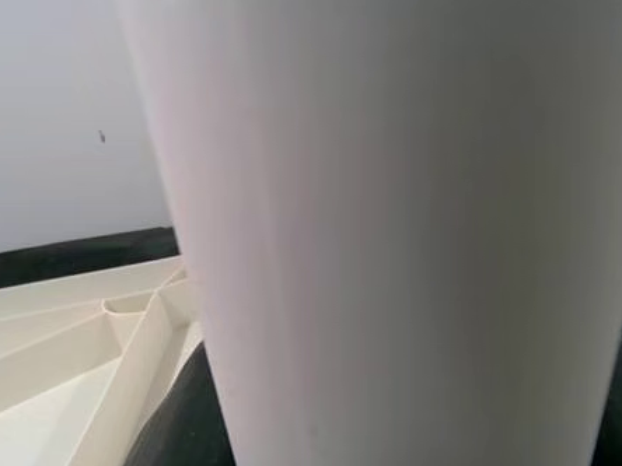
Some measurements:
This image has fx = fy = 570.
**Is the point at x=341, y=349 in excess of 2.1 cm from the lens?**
yes

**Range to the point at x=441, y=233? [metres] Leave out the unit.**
0.05

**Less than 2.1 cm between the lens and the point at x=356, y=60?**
no

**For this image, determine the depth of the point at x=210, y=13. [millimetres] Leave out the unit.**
42

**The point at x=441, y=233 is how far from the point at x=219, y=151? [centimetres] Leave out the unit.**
2

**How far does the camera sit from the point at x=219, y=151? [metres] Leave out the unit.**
0.05

